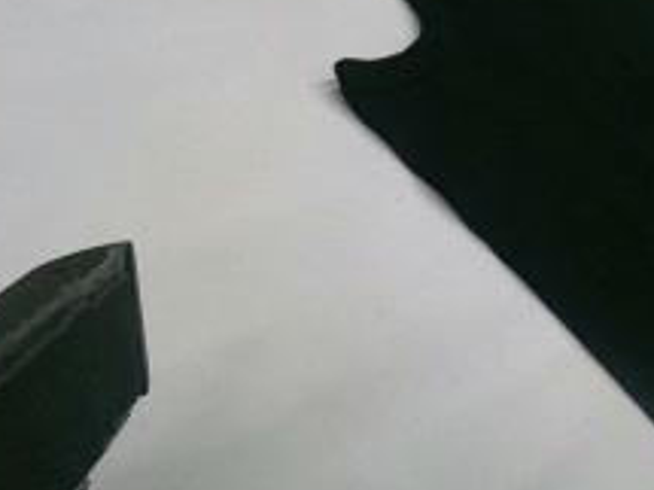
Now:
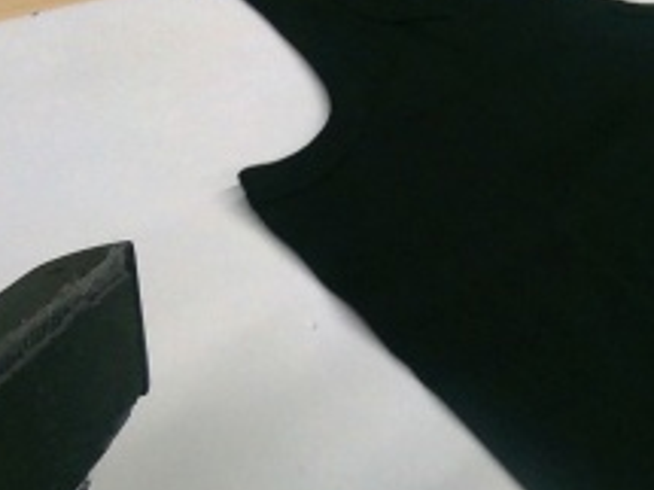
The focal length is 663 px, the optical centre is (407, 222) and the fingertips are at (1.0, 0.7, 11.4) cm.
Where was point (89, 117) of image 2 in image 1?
[197, 10]
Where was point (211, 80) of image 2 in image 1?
out of view
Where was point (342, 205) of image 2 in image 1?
[429, 105]
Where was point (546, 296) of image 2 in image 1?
[622, 202]
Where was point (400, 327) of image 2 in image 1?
[478, 209]
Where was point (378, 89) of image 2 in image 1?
[466, 19]
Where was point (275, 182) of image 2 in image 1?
[369, 77]
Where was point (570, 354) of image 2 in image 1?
[644, 252]
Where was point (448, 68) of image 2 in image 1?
[535, 11]
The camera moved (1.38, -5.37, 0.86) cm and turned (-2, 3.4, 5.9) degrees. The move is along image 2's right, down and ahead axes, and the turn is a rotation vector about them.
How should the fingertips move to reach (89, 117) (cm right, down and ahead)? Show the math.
Same point in image 1: (197, 10)
Lens distortion: small
Without the rotation = (197, 10) rotated by (2, -3.4, -5.9) degrees = (127, 5)
Disparity in y = 5 - 117 = -112 px
Pixels from centre = 5 - 222 = -217 px
Depth = (focal length * move down - pixels from centre * move ahead) / disparity = (663 * (-5.37) - (-217) * 0.86) / (-112) = (-3560.31 - (-186.62)) / (-112) = -3373.69 / (-112) = 30.1 cm
Right of the camera = (x - centre x) * depth / focal length = (89 - 407) * 30.1 / 663 = -14.4 cm
Down from the camera = (y - centre y) * depth / focal length = (117 - 222) * 30.1 / 663 = -4.8 cm
From the fingertips = (right, down, depth) - fingertips = (-14.4, -4.8, 30.1) - (1.0, 0.7, 11.4) = (-15.4, -5.5, 18.7) cm
Would the fingertips close on that exact spot? no
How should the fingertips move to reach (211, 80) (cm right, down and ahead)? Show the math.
Same point in image 1: out of view, so can't triangulate
Depth ≈ 33.4 cm
Right of the camera = (x - centre x) * depth / focal length = (211 - 407) * 33.4 / 663 = -9.9 cm
Down from the camera = (y - centre y) * depth / focal length = (80 - 222) * 33.4 / 663 = -7.2 cm
From the fingertips = (right, down, depth) - fingertips = (-9.9, -7.2, 33.4) - (1.0, 0.7, 11.4) = (-10.9, -7.9, 22.0) cm
Would the fingertips close on that exact spot? no
